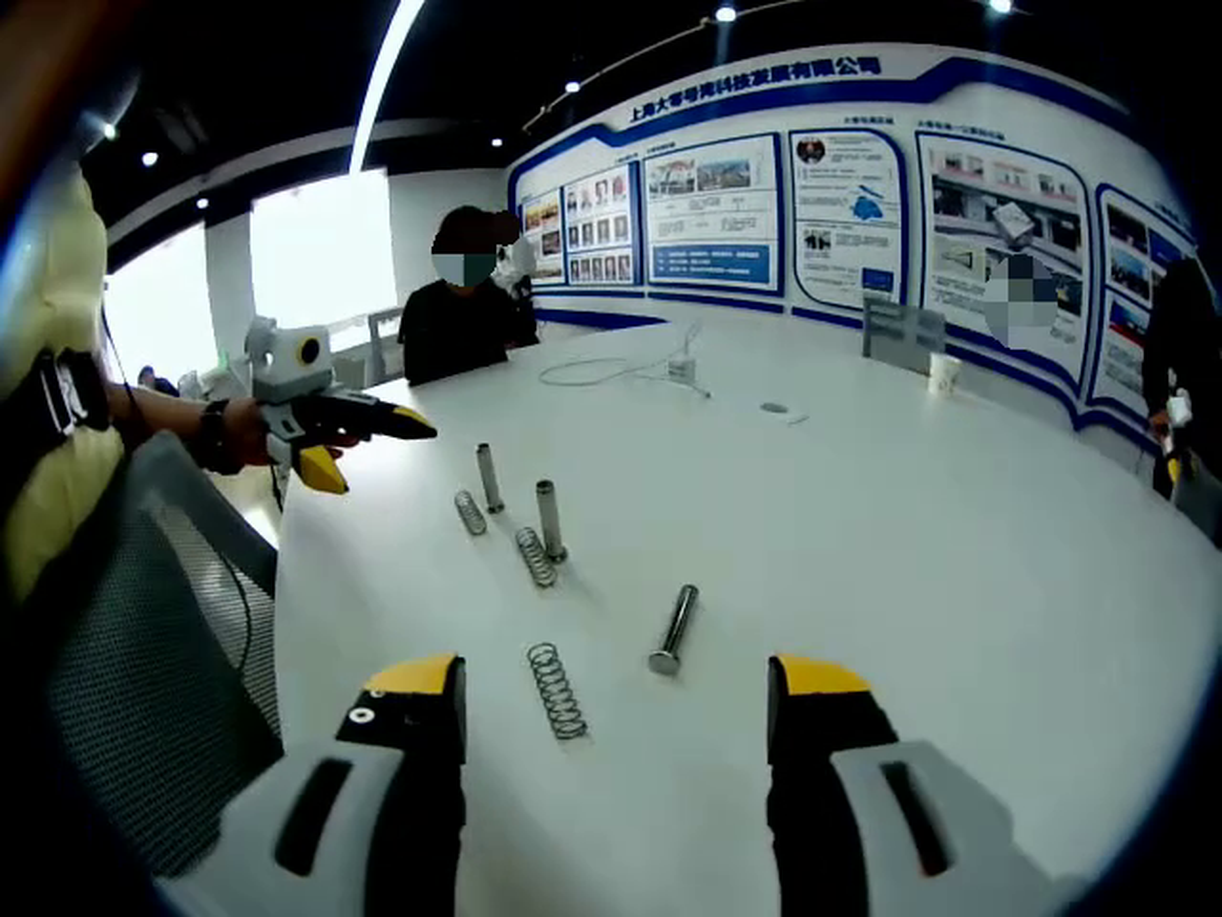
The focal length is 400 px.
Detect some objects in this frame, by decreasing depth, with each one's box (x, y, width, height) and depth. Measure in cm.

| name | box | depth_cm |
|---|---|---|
| gray mesh chair | [369, 308, 34, 78] | 159.6 |
| gray mesh chair | [863, 292, 82, 82] | 138.2 |
| white paper cup | [928, 353, 34, 42] | 58.6 |
| metal pin | [477, 443, 27, 71] | 32.3 |
| metal spring | [454, 489, 33, 46] | 31.2 |
| metal spring | [516, 527, 42, 59] | 27.2 |
| metal pin | [537, 480, 30, 84] | 24.6 |
| metal pin | [647, 585, 52, 91] | 18.6 |
| metal spring | [525, 642, 63, 99] | 16.9 |

